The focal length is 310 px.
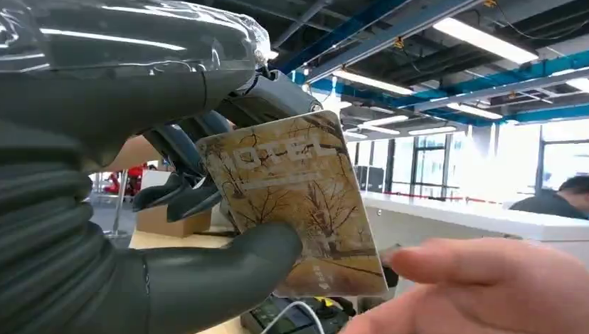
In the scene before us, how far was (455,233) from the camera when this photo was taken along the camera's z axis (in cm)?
54.1

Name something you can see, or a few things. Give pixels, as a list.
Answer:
- card (296, 202)

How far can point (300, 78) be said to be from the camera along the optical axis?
15.386 ft

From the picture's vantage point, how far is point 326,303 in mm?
511

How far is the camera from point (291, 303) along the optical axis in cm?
52.4

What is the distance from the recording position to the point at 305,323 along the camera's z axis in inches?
18.15

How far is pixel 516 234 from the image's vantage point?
0.971ft
